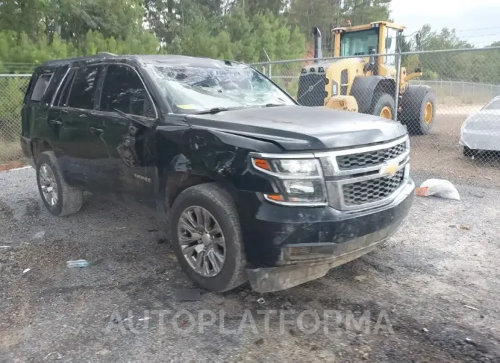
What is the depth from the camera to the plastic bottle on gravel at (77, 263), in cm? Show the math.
Edges: (66, 264), (89, 263)
True span across the line of sight ≈ 22.3 cm
Span in the image = √((89 − 66)² + (264 − 263)²) = 23 px
Focal length ≈ 450 px
Depth = focal length × true span ÷ span in the image = 450 × 22.3 ÷ 23 = 436.3 cm
